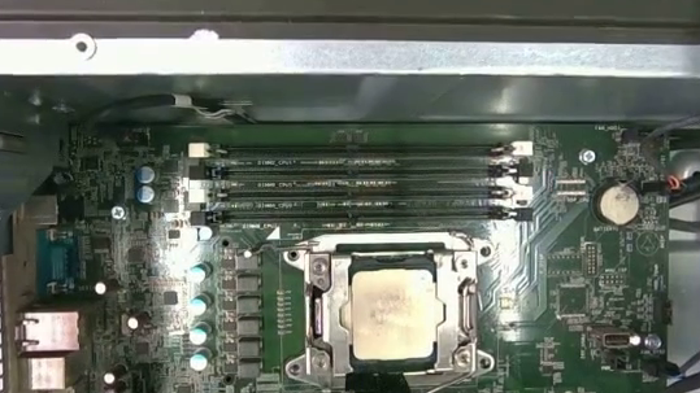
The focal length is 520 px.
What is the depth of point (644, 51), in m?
0.10
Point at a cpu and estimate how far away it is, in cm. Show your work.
Pixel: (394, 314)
Opposite edges: (350, 312), (444, 312)
Size in the image = 444 − 350 = 94 px
Actual size ≈ 4.6 cm
Distance from the camera = focal length × actual size / size in the image = 520 × 4.6 / 94 = 25.4 cm
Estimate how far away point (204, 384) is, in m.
0.25
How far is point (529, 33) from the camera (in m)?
0.10
